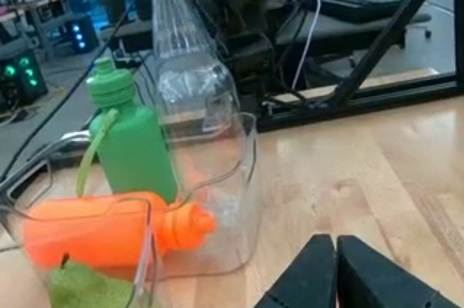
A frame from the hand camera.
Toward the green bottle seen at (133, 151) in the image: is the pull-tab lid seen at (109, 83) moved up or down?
down
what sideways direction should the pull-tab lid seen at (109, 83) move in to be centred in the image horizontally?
right
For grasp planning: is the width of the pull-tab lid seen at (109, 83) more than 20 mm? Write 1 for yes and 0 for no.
1
